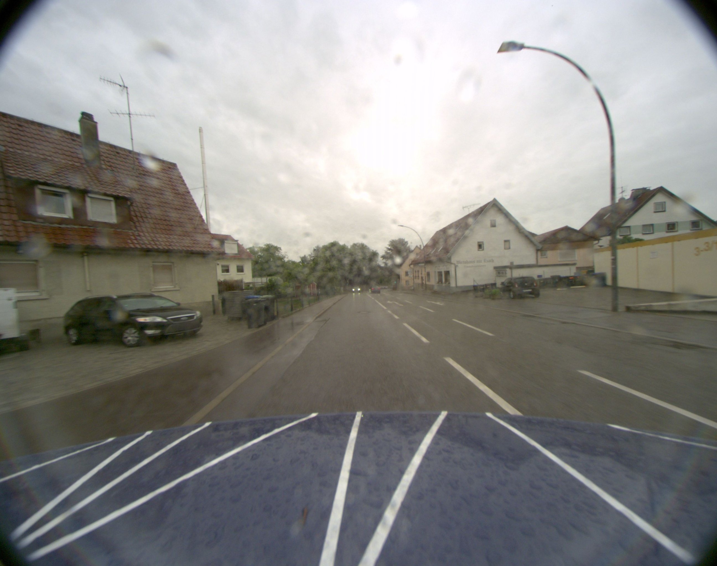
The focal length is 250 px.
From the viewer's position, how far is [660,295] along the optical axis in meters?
13.3

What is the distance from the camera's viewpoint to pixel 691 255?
11.8m

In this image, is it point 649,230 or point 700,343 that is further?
point 649,230

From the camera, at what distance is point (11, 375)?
17.6 ft

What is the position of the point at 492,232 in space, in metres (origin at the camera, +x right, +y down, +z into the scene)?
(15.27, -6.15, 28.94)

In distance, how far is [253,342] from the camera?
7450mm

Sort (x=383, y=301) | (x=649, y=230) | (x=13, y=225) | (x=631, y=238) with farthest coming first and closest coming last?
(x=649, y=230)
(x=631, y=238)
(x=383, y=301)
(x=13, y=225)

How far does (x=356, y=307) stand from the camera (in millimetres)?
17403

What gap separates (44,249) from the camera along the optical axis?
8.62 metres

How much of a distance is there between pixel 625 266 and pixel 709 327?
1346 cm

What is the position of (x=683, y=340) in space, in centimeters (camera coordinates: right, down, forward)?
(775, 129, 603)

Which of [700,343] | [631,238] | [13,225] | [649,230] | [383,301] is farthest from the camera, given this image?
[649,230]

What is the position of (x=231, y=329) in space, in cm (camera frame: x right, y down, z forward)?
(-497, 168, 978)

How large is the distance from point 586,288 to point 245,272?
36133 mm

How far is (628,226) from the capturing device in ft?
99.1

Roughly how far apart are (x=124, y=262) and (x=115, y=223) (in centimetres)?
191

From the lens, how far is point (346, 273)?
79936mm

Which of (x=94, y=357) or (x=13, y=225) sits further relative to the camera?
(x=13, y=225)

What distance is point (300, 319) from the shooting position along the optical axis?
11.2 m

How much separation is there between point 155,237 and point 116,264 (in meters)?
2.07

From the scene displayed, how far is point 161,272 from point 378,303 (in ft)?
44.8

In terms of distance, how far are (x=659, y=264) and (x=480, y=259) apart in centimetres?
1549

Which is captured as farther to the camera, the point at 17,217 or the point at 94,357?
the point at 17,217
